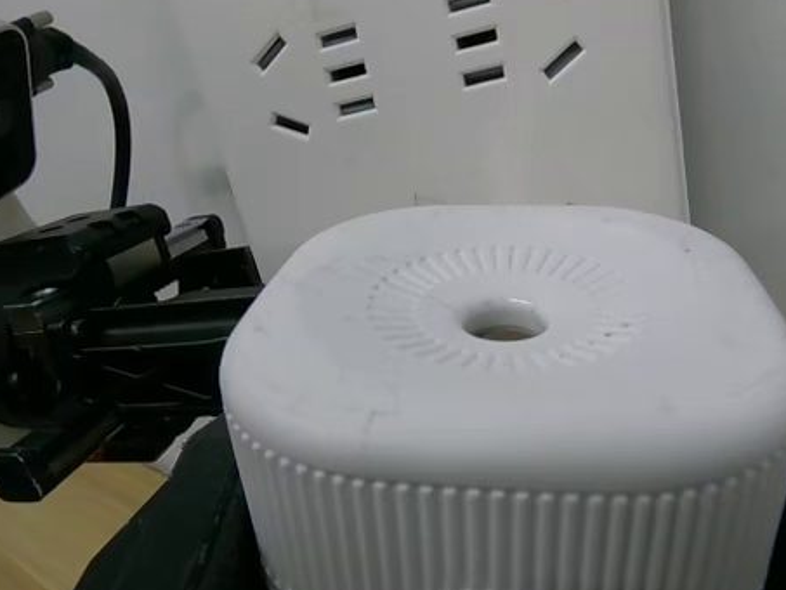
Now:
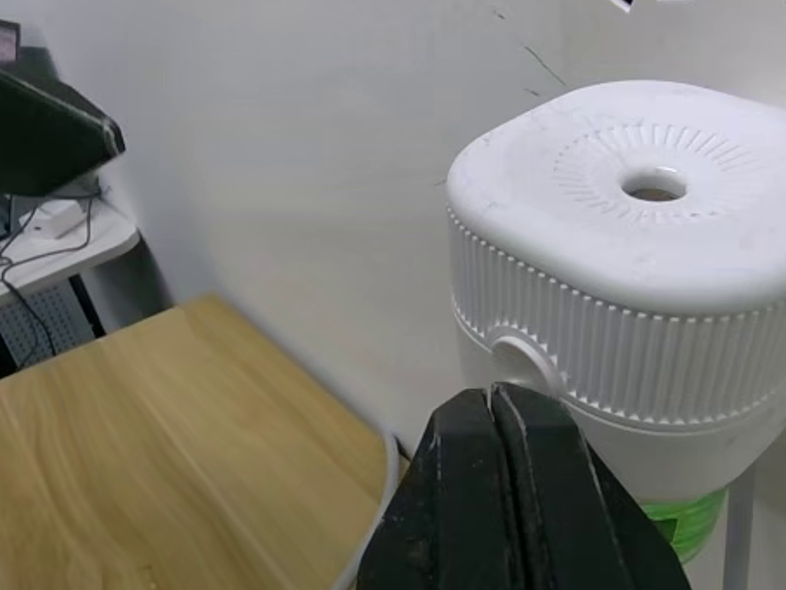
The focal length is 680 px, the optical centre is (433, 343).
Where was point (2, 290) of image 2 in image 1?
out of view
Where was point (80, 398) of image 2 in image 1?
out of view
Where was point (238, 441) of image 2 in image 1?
hidden
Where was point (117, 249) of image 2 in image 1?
out of view
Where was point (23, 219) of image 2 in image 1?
out of view
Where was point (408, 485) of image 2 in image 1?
on the gripper
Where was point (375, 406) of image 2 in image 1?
hidden
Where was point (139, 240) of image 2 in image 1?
out of view
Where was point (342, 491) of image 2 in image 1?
out of view
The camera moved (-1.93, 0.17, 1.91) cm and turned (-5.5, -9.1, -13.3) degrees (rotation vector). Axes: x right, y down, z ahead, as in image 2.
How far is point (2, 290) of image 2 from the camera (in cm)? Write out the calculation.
Match in image 1: out of view, so can't triangulate
Depth: about 77.5 cm
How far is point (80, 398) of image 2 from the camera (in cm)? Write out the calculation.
Match in image 1: out of view, so can't triangulate
Depth: about 52.3 cm
